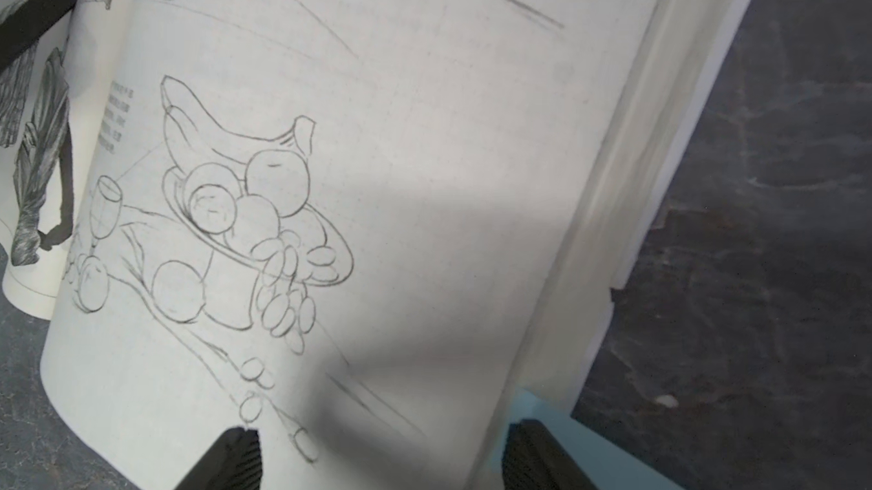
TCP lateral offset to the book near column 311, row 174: left: 20 mm
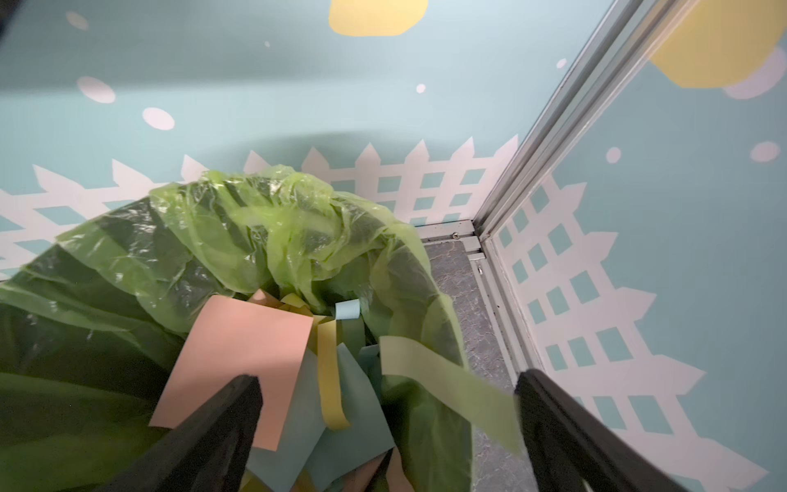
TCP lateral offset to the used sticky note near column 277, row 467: left: 71 mm
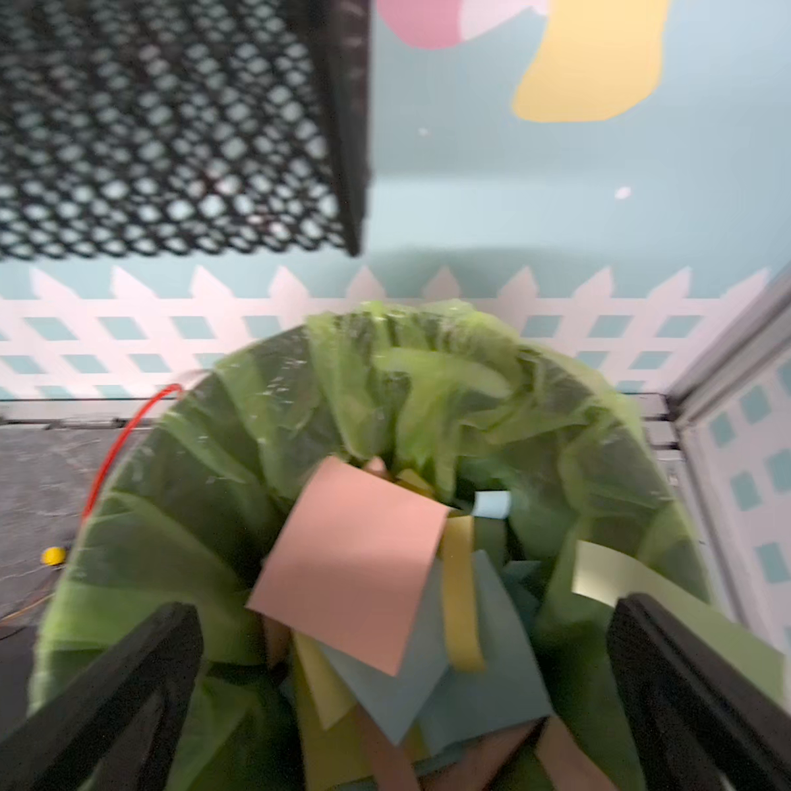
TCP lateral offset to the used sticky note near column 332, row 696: left: 35 mm
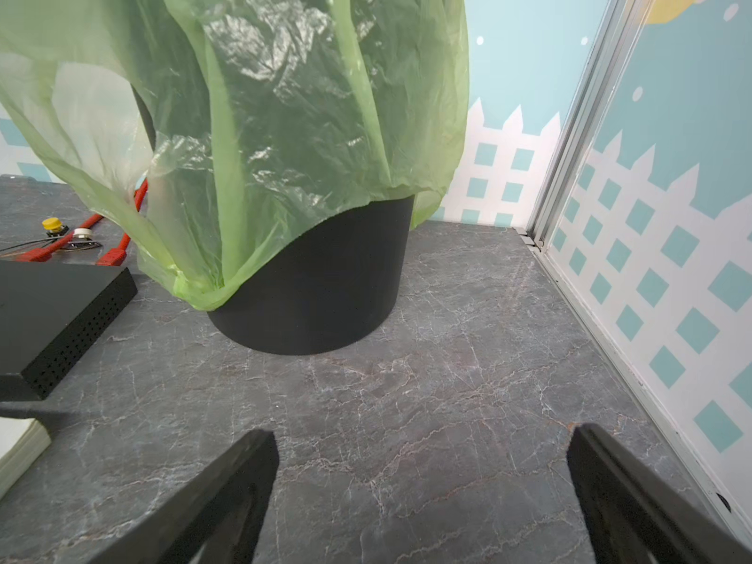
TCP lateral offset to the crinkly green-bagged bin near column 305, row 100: left: 50 mm
